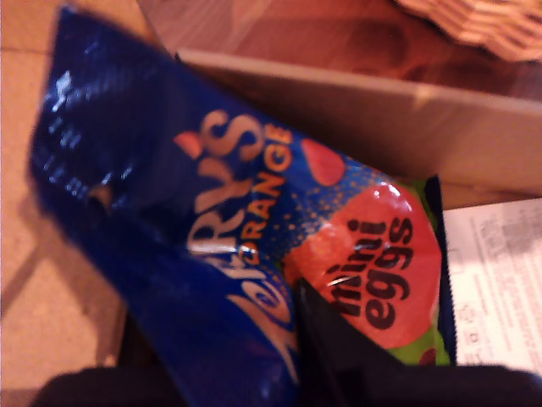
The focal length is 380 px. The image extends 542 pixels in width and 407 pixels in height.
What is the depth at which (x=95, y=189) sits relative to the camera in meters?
0.099

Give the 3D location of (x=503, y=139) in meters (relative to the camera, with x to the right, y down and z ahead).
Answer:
(0.082, -0.025, 0.139)

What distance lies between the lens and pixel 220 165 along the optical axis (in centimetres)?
10.7

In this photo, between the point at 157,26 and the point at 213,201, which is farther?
the point at 157,26

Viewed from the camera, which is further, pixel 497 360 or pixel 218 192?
pixel 497 360

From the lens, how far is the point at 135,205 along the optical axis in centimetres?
10.0

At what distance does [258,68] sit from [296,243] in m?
0.053

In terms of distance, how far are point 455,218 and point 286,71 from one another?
0.120 m

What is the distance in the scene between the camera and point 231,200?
0.360ft

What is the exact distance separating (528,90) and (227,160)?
19.2cm

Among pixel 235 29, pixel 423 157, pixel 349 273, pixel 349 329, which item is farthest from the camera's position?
pixel 235 29

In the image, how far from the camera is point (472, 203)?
19.1 centimetres

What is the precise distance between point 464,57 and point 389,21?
0.046 meters

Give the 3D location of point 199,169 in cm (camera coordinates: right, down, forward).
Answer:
(-2.1, -1.1, 10.6)

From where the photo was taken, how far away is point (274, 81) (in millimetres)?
116

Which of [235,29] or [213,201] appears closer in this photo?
[213,201]

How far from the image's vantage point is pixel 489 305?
178mm

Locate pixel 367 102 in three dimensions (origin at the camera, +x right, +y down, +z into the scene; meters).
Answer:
(0.029, -0.034, 0.122)

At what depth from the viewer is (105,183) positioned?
0.099 metres

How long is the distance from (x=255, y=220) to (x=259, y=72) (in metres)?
0.043

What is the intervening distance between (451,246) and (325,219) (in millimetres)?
97

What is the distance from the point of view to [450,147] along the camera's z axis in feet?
0.493

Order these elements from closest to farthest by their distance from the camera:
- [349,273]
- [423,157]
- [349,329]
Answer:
1. [349,329]
2. [349,273]
3. [423,157]
